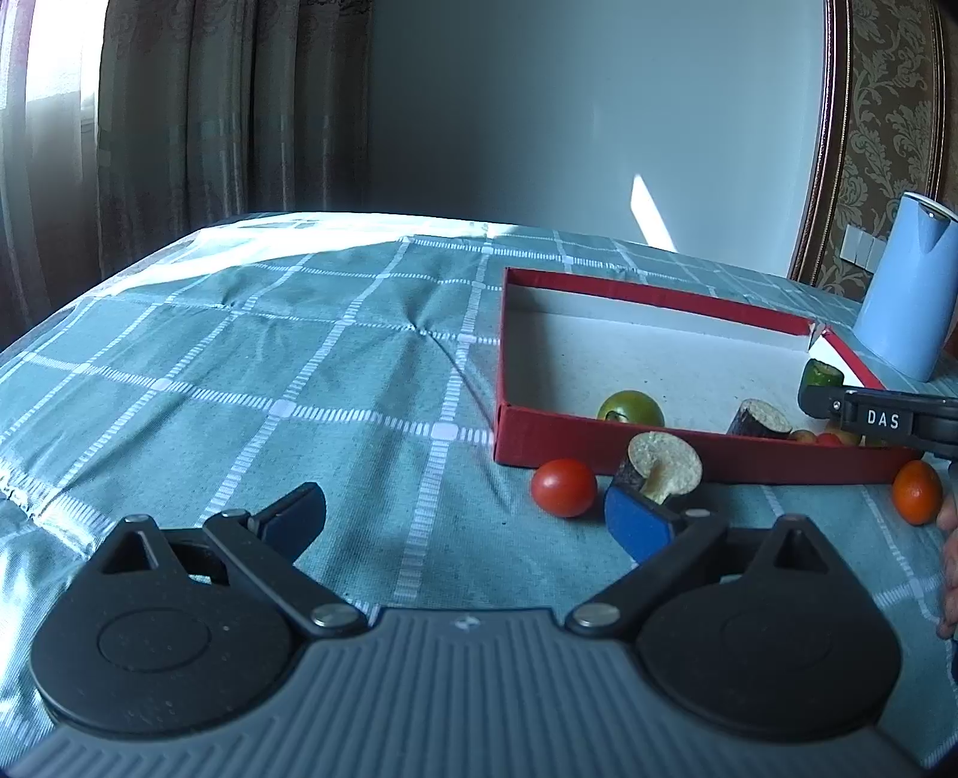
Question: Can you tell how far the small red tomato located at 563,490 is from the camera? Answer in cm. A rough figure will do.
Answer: Its depth is about 17 cm.

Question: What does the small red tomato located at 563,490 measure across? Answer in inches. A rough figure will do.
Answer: roughly 1 in

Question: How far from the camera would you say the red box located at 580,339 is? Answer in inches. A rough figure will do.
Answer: Roughly 12 in from the viewpoint.

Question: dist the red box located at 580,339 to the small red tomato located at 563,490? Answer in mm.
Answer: About 166 mm apart.

